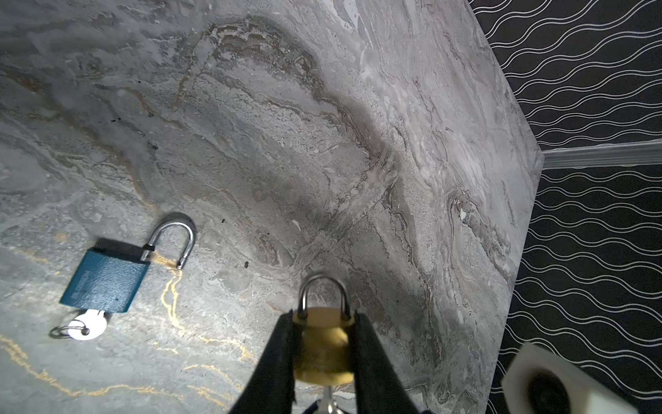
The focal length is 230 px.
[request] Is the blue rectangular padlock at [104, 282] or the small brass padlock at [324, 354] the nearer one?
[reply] Going with the small brass padlock.
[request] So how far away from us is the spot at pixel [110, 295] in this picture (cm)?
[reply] 16.2 centimetres or so.
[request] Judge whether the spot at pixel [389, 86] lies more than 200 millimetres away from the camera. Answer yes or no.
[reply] Yes
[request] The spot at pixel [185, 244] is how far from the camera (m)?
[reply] That's 0.196 metres.
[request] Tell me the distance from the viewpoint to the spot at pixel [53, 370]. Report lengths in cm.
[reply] 15.8 centimetres or so.
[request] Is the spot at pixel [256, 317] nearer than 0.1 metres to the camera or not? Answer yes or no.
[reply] No
